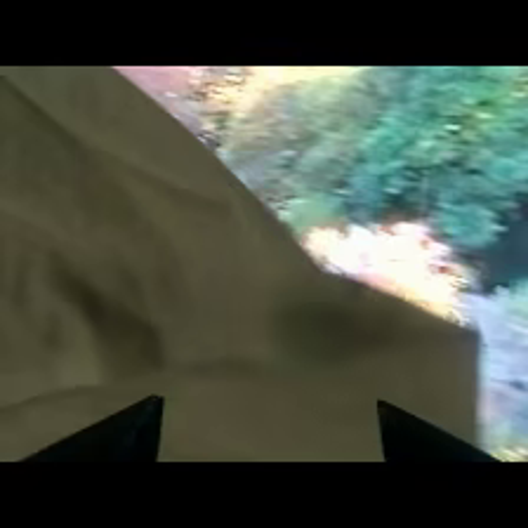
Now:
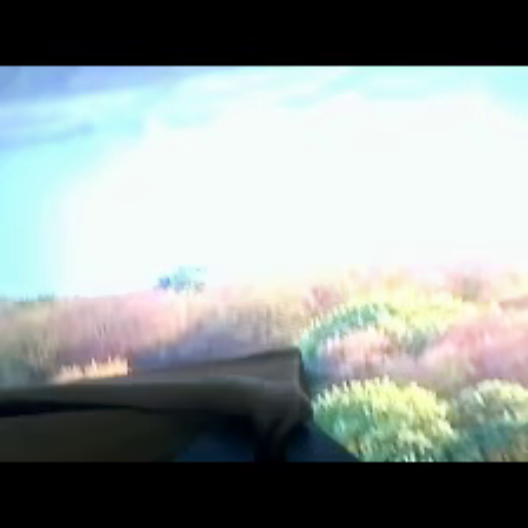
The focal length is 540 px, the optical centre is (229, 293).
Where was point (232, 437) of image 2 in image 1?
on the gripper
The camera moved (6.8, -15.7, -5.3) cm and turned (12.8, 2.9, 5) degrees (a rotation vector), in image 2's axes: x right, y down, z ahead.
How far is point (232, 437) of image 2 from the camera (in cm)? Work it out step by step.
Same point in image 1: it moves with the camera, so can't triangulate
Depth by eye ≈ 12.7 cm
